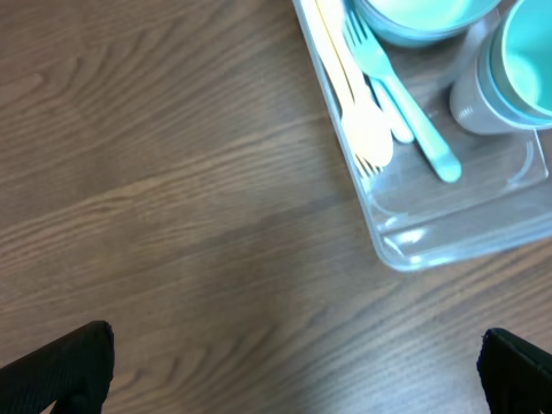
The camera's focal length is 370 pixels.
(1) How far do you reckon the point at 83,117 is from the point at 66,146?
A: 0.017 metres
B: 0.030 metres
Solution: B
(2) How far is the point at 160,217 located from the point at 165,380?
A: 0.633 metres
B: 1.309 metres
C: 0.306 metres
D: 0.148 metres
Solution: D
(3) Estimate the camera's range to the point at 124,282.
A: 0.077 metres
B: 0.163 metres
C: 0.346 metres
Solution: C
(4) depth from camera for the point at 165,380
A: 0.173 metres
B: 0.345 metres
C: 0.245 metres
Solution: B
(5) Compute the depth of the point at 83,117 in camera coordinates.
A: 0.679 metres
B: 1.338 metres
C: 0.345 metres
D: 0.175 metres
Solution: C
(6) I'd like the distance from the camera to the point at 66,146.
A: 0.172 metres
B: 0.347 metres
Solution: B
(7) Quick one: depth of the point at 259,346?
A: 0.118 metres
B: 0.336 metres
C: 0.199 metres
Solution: B
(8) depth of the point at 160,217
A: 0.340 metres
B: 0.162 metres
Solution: A
